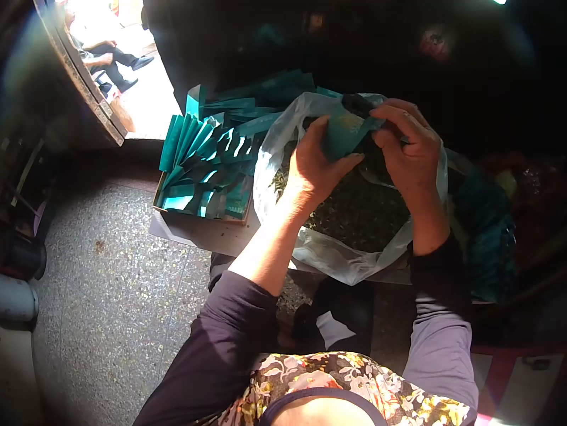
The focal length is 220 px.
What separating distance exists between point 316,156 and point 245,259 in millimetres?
166

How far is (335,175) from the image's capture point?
0.914ft

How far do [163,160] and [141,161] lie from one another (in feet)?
7.199

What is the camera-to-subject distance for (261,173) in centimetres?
35.4

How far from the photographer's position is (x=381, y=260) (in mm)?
354

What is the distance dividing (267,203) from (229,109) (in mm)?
267

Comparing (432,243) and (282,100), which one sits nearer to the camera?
(432,243)

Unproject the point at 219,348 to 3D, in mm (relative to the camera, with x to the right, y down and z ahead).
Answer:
(-71, 155, 205)

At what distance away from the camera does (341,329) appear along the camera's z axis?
1.339 ft

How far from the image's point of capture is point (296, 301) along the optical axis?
2.962 ft

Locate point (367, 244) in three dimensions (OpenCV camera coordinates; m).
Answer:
(0.154, 0.057, 0.375)

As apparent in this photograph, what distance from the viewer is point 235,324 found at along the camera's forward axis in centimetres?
25.0

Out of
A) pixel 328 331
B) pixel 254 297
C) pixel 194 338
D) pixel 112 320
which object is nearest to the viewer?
pixel 194 338

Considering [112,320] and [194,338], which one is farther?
[112,320]

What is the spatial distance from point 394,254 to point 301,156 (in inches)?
9.93

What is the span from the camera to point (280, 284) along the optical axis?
294 millimetres

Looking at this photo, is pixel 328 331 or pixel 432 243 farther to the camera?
pixel 328 331

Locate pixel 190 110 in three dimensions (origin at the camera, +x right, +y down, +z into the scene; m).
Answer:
(-0.235, -0.260, 0.472)

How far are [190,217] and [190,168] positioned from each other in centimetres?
12.0

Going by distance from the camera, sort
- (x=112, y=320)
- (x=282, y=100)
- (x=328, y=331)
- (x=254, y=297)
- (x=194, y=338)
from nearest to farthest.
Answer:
(x=194, y=338) < (x=254, y=297) < (x=328, y=331) < (x=282, y=100) < (x=112, y=320)

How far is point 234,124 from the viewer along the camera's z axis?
0.459 metres

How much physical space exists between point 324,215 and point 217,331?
0.240m

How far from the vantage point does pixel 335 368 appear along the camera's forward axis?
0.754 feet
